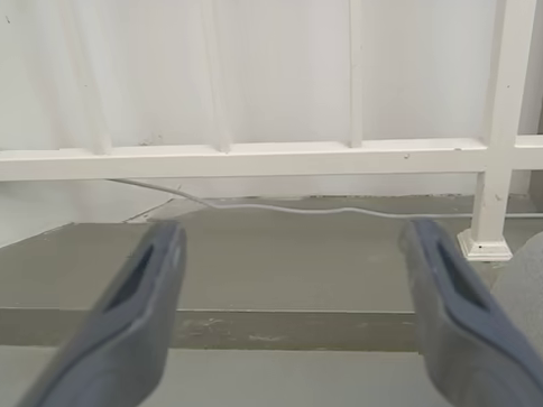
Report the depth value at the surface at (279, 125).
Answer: 42.5 inches or so.
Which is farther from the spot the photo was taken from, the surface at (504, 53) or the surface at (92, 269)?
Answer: The surface at (92, 269) is the farther one.
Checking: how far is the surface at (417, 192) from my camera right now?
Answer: Approximately 42.3 inches.
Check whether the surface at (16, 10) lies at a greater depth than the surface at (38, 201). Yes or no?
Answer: no
